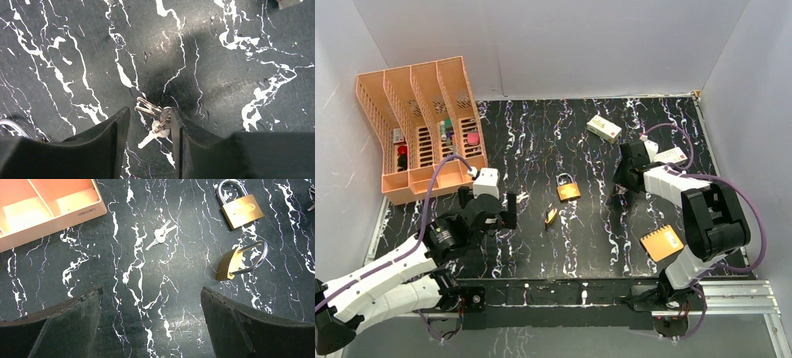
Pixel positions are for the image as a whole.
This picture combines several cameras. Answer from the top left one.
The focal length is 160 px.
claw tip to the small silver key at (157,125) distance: 3 cm
